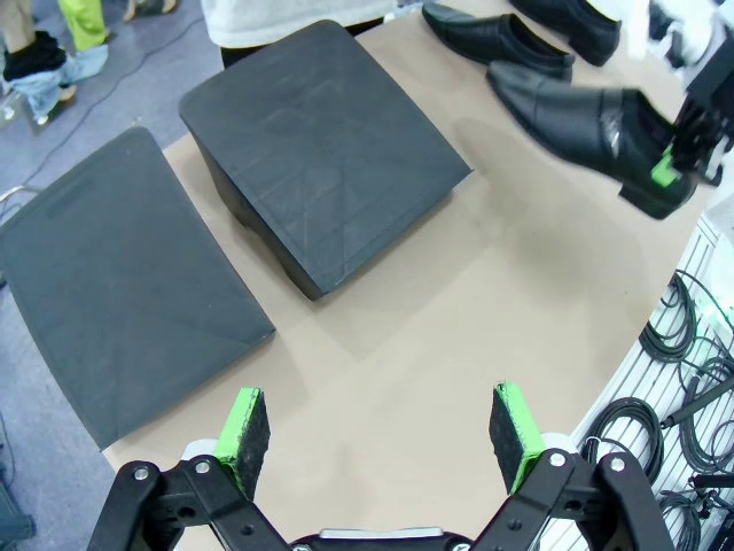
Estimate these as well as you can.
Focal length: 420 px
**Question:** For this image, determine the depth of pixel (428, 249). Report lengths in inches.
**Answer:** 18.4in

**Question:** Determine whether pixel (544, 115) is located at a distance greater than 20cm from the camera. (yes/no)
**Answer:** yes

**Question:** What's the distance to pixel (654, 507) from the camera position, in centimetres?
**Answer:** 6.7cm

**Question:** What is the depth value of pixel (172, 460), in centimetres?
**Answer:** 36.8cm

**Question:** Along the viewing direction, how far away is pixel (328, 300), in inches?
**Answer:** 17.3in

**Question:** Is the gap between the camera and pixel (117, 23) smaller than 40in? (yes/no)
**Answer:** no

